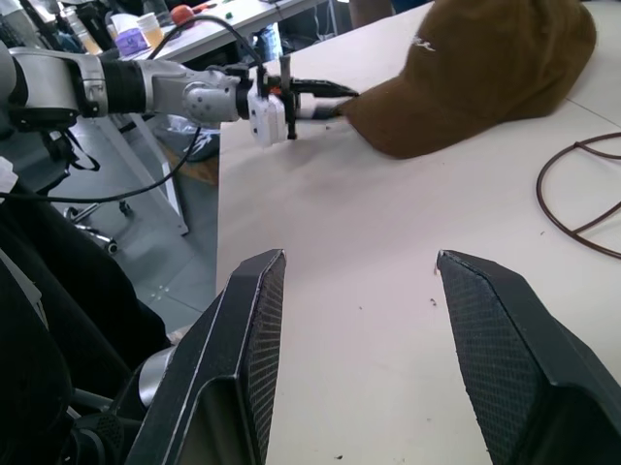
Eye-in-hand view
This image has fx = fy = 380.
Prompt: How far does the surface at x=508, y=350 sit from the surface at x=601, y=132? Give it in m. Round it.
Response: Approximately 0.41 meters.

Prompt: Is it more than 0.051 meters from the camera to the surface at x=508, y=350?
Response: Yes.

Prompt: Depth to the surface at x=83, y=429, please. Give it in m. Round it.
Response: It's about 0.32 meters away.

